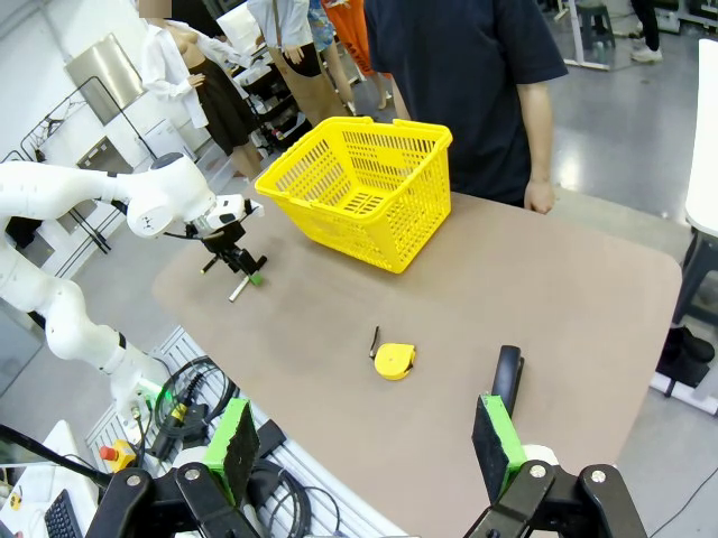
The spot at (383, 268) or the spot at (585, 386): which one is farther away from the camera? spot at (383, 268)
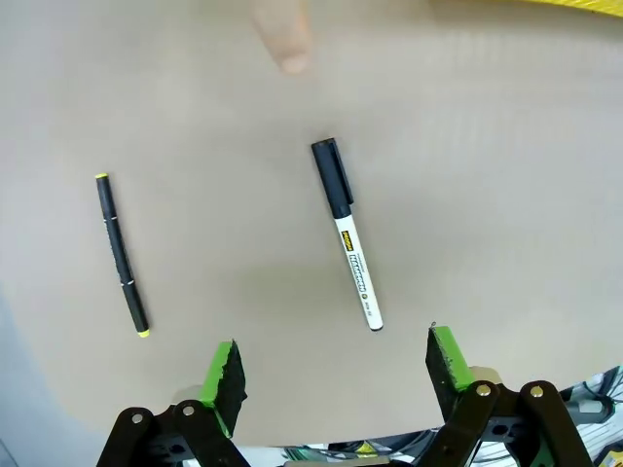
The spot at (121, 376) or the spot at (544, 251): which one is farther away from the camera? spot at (121, 376)
